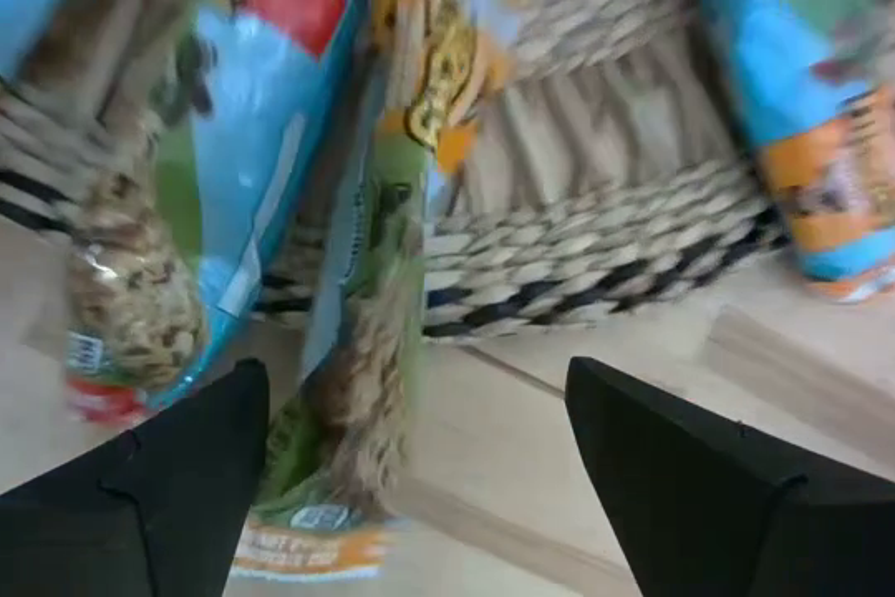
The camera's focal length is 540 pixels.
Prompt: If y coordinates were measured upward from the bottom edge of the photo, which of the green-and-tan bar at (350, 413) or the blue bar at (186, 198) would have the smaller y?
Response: the green-and-tan bar

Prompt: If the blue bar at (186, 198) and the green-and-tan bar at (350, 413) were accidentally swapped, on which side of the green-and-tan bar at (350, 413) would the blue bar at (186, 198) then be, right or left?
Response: right

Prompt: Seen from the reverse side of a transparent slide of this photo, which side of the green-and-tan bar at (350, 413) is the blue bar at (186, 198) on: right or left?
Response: right

